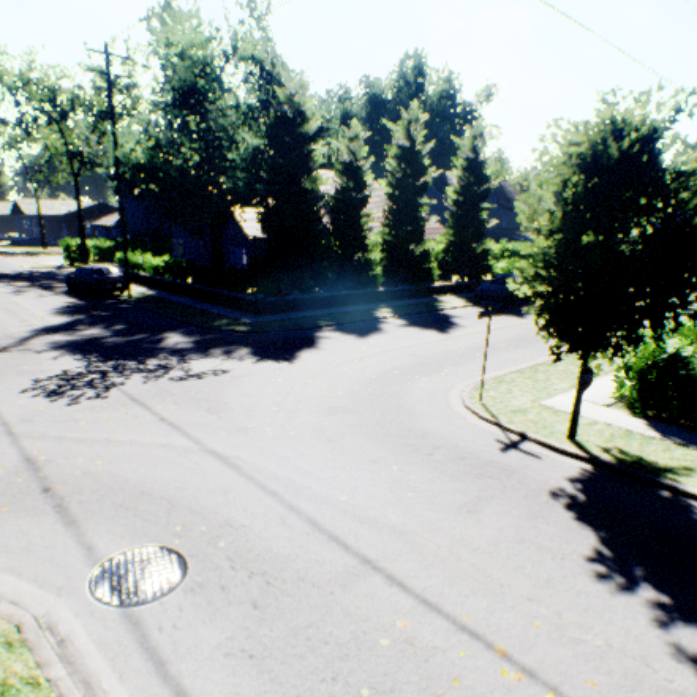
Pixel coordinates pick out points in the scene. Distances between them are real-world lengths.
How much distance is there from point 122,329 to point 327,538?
1613 centimetres

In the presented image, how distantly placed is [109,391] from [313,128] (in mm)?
17571

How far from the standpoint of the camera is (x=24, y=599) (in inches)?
216

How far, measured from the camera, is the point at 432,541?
6914 mm

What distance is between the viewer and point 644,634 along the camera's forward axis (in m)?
5.39

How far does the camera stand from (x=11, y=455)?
8932mm

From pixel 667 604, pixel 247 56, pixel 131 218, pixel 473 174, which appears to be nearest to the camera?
pixel 667 604

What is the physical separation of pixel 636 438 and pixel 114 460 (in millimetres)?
10351

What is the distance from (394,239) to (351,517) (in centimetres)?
2526

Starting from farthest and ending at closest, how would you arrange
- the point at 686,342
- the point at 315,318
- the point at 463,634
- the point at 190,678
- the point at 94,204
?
the point at 94,204 → the point at 315,318 → the point at 686,342 → the point at 463,634 → the point at 190,678

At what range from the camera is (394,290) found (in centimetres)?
2953

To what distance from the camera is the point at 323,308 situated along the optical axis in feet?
85.1

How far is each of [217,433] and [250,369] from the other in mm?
4911

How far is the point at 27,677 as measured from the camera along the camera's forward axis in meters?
4.42

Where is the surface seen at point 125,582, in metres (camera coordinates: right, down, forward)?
(-2.68, 2.82, 5.83)

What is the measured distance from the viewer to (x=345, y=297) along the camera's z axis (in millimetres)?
27047

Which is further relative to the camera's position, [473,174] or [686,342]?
[473,174]

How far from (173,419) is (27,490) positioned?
11.3 ft

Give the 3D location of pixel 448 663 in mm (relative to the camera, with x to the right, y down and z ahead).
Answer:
(995, 3162, 4892)

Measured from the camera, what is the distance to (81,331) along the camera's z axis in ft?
63.8

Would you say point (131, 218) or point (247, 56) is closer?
point (247, 56)

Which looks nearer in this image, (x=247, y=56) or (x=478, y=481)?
(x=478, y=481)

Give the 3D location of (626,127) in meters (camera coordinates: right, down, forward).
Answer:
(4.73, -3.74, 9.03)
